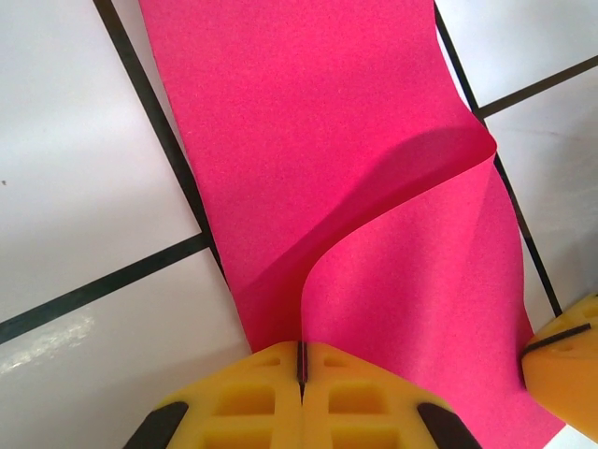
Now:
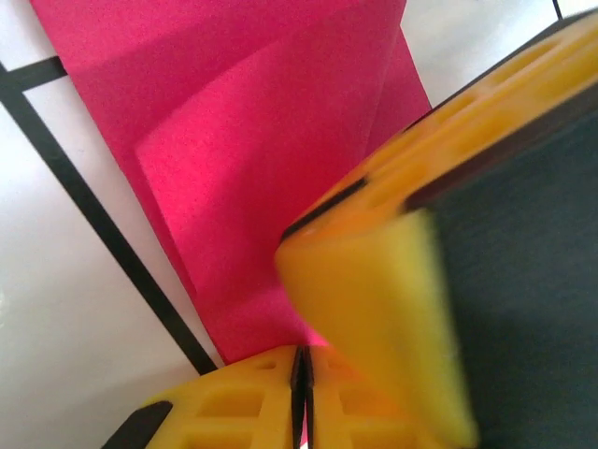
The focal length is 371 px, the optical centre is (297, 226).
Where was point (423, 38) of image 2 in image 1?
[528, 179]
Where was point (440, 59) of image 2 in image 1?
[543, 196]
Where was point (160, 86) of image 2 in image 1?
[318, 235]
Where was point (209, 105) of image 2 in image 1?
[352, 249]
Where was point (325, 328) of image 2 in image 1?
moved
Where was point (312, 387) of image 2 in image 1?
on the gripper
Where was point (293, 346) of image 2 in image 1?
on the gripper
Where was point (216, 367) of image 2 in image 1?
on the gripper
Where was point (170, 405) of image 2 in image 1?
on the gripper
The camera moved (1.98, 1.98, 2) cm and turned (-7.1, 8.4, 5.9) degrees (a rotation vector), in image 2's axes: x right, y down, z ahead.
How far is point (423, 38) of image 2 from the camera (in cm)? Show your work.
Same point in image 1: (528, 179)
Lens distortion: small
With the camera's turn undone = (528, 179) rotated by (7.1, -8.4, -5.9) degrees = (455, 117)
Shift in y = 117 - 38 = 79 px
Pixels from centre = 117 - 226 = -109 px
Depth = (focal length * move down - pixels from centre * move ahead) / shift = (371 * 1.98 - (-109) * 2) / 79 = (734.58 - (-218)) / 79 = 952.58 / 79 = 12.1 cm
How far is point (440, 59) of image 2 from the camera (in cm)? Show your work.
Same point in image 1: (543, 196)
Lens distortion: small
With the camera's turn undone = (543, 196) rotated by (7.1, -8.4, -5.9) degrees = (469, 132)
Shift in y = 132 - 59 = 73 px
Pixels from centre = 132 - 226 = -94 px
Depth = (focal length * move down - pixels from centre * move ahead) / shift = (371 * 1.98 - (-94) * 2) / 73 = (734.58 - (-188)) / 73 = 922.58 / 73 = 12.6 cm
